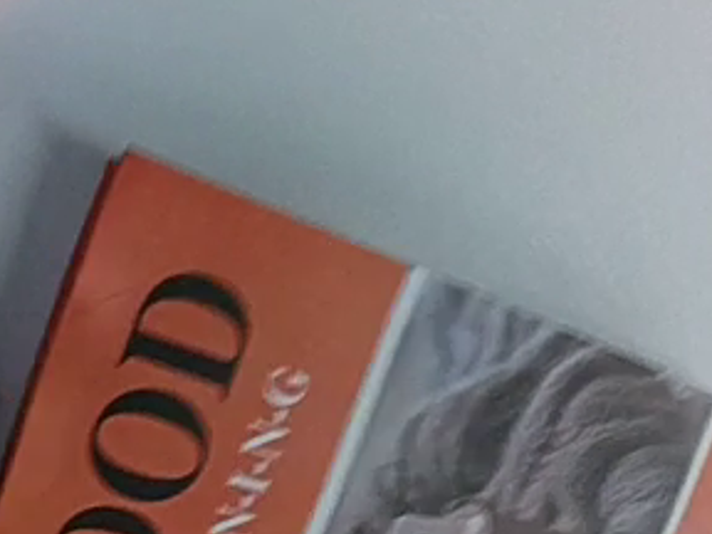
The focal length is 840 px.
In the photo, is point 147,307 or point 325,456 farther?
point 325,456

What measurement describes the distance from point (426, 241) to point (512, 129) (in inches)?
2.05

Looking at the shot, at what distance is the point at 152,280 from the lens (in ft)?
0.696

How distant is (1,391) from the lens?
9.36 inches

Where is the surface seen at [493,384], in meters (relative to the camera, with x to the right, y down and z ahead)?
(0.041, 0.035, 0.249)

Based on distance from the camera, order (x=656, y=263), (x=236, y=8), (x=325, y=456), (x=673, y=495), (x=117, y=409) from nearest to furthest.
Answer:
(x=117, y=409)
(x=325, y=456)
(x=236, y=8)
(x=673, y=495)
(x=656, y=263)

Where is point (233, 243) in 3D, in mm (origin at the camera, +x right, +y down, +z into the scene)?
(-32, -6, 219)

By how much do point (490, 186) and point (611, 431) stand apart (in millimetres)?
94

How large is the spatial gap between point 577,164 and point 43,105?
0.188 m

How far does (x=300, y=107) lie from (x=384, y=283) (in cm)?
6.9

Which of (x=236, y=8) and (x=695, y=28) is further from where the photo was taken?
(x=695, y=28)

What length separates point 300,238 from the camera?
0.739 feet

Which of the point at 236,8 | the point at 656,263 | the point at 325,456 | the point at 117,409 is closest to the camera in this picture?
the point at 117,409

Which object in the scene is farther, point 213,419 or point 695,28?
point 695,28

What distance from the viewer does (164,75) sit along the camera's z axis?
0.251 meters

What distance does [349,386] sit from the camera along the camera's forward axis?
0.233 m

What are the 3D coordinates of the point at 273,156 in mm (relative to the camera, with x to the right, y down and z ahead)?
(-26, -35, 265)

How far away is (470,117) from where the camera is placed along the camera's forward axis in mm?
288

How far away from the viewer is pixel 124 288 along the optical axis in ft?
0.689

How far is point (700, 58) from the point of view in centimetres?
32.5

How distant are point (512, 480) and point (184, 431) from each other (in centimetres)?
10.4

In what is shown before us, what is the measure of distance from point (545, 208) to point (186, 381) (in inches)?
5.88

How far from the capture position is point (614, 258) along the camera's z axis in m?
0.313
